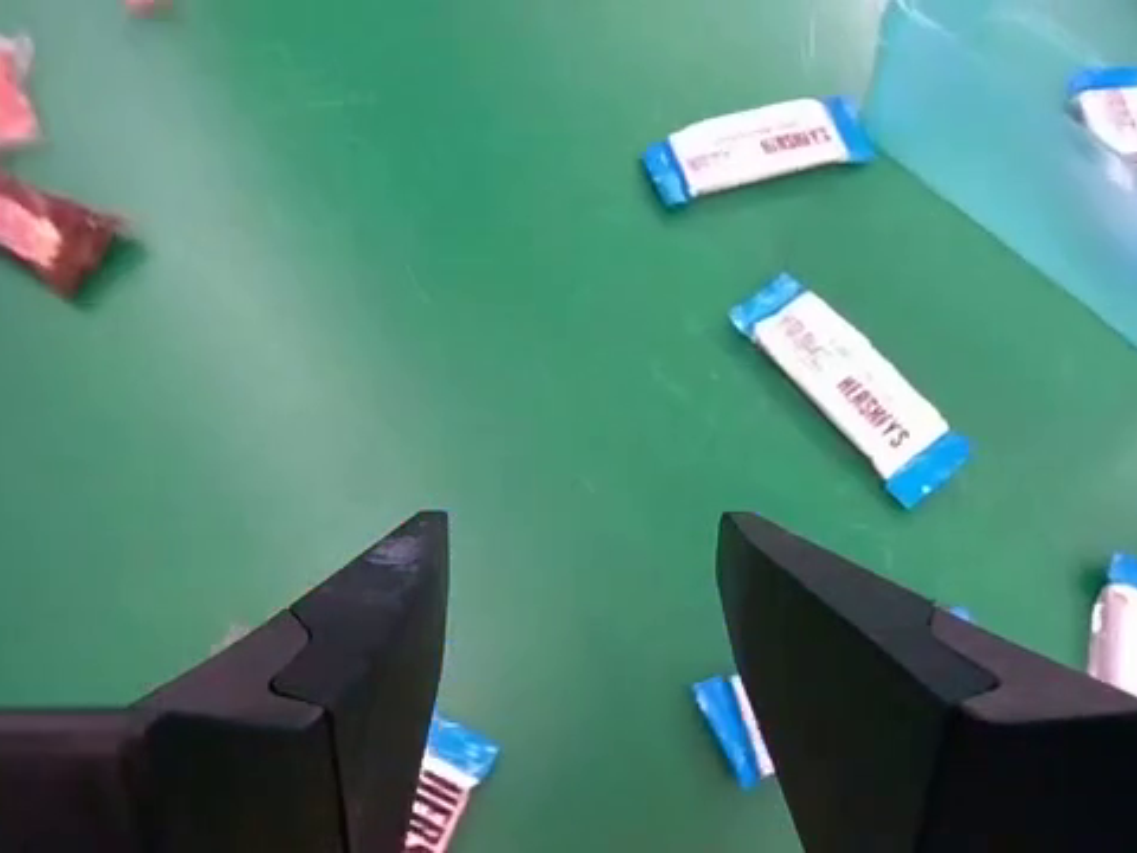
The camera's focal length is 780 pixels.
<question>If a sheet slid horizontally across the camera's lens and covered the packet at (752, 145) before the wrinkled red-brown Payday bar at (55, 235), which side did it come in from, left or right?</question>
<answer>right</answer>
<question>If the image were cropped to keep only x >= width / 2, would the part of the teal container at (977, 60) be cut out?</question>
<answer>no</answer>
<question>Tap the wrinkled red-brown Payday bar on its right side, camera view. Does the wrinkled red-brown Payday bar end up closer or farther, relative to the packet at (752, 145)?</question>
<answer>farther</answer>
